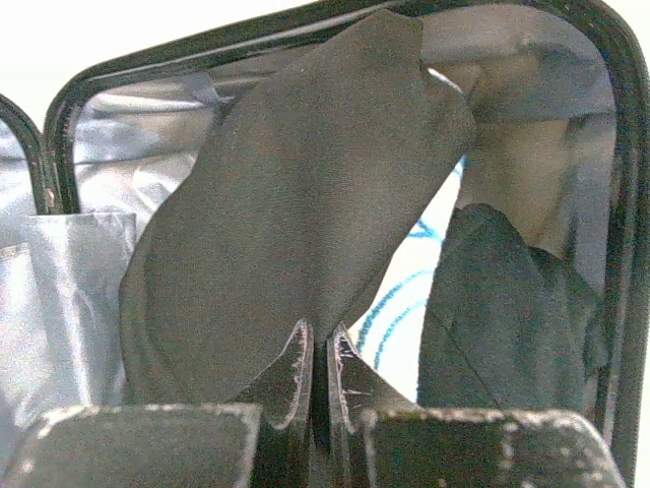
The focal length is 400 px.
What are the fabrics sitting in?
An open case with a shiny grey lining
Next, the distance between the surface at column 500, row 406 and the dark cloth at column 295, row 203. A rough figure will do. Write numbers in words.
one hundred twenty-six millimetres
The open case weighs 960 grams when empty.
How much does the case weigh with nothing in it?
The case weighs 960 grams when empty.
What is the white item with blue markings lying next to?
It is lying between two pieces of dark fabric, partly under the one being gripped.
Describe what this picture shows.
A gripper is holding a piece of dark fabric over an open case with a shiny grey lining, with a white item with blue markings and more dark fabric inside.
